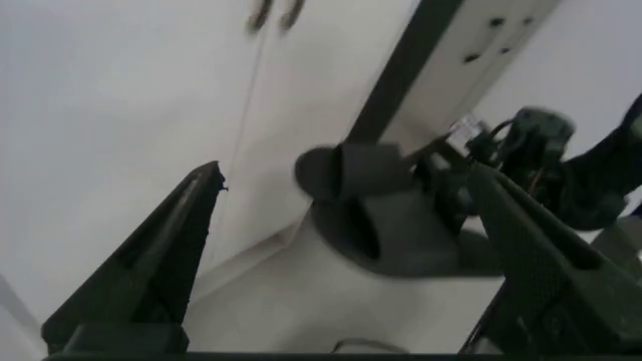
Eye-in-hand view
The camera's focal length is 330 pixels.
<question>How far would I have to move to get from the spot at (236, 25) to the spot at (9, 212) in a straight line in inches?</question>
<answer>5.7</answer>
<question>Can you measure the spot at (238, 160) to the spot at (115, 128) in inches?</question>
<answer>3.6</answer>
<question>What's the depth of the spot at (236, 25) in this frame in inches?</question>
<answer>7.0</answer>
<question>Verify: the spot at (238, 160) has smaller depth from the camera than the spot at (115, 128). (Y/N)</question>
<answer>N</answer>
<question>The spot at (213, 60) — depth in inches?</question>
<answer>7.1</answer>
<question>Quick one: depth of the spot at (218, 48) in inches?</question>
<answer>7.1</answer>
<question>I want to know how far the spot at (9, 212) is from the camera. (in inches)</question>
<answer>6.0</answer>
